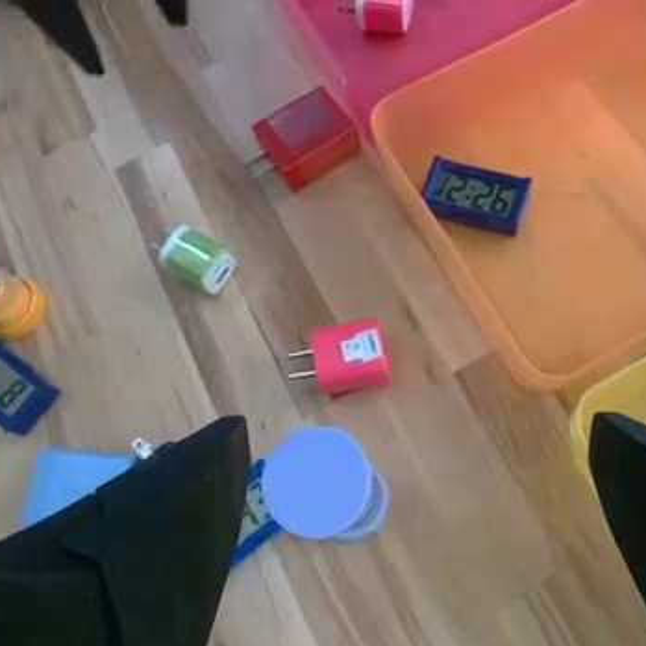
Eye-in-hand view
If the lavender hourglass were pulled directly toward the dark blue timer, would it move to the right or left in the image?
Answer:
right
Subtracting the camera distance of the dark blue timer from that of the lavender hourglass, is the result negative or positive?
Answer:
negative
If a sideways scanning beam hits the dark blue timer after the lavender hourglass, is it travelling toward the right or left?
Answer:
right
Using the usual image convention with the origin at the top-left corner, which has a greater row index: the dark blue timer or the lavender hourglass?
Answer:
the lavender hourglass
Would the dark blue timer have a bigger row number than the lavender hourglass in an image array where row 0 is the top?
Answer:
no
Which wording, closer to or farther from, turns 'the dark blue timer is ___ the lens than the lavender hourglass' into an incorrect statement?
Answer:
closer to
